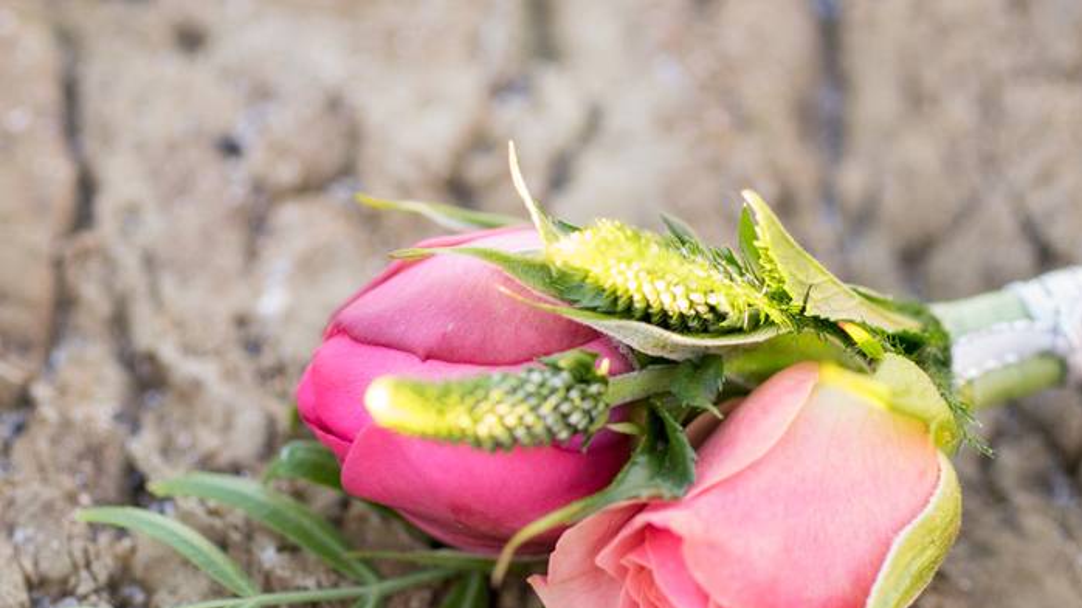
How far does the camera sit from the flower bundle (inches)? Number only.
8.2
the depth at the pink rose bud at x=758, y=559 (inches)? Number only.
7.9
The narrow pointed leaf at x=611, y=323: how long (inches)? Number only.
1.6
